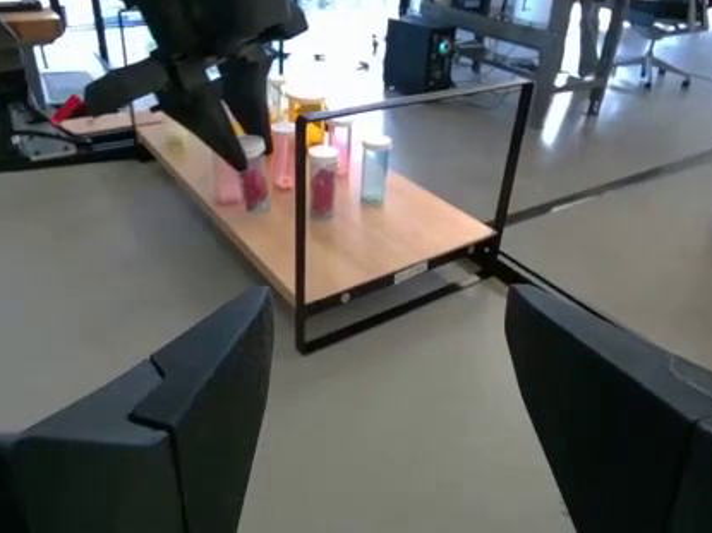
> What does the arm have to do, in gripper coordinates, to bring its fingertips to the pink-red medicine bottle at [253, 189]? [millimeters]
Left by 97 millimeters / down by 91 millimeters / forward by 375 millimeters.
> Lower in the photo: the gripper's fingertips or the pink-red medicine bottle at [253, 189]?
The gripper's fingertips.
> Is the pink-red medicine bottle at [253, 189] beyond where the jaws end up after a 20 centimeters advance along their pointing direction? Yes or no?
Yes.
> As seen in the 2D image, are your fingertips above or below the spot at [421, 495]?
Above.
